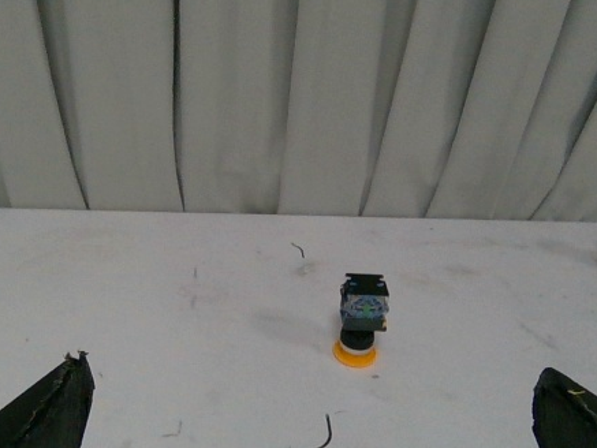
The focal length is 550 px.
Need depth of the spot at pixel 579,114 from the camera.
Roughly 66.0 centimeters.
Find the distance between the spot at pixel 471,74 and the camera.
62.2 centimeters from the camera.
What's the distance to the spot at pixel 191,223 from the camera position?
It's about 66.8 centimeters away.
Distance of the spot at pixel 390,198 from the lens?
It's about 70.1 centimeters away.
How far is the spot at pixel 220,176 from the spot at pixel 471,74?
They're about 30.8 centimeters apart.
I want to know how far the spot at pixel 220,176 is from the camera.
66.3 centimeters or so.
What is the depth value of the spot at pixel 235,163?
Around 65.5 centimeters.
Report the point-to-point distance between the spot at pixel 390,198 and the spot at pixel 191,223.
My estimate is 25.1 centimeters.
